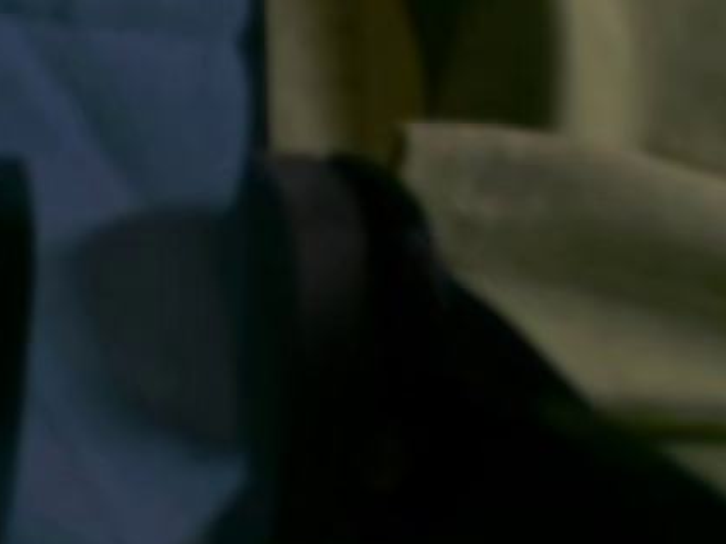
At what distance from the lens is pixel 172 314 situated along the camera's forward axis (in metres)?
0.17

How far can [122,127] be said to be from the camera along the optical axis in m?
0.17

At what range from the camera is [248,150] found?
18.1 centimetres

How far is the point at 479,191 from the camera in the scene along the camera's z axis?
0.17 metres

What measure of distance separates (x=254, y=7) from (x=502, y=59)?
1.90 inches

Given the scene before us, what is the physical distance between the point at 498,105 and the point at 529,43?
1.2cm

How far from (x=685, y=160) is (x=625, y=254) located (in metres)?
0.03

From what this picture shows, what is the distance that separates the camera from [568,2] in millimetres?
185

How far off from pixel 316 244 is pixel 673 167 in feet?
0.37

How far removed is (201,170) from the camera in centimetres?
17.8

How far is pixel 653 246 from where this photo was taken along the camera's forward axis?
182 mm

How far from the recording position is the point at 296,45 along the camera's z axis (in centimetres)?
18.7

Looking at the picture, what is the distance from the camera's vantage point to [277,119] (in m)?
0.18

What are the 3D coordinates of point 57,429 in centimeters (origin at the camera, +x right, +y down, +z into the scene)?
(-5.6, 2.9, 16.3)

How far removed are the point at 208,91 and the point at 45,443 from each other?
7.4 cm

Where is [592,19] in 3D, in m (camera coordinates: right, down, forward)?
(0.041, -0.047, 0.190)

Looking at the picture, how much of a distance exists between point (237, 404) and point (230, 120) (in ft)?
0.18

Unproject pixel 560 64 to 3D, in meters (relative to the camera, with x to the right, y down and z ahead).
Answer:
(0.034, -0.038, 0.183)
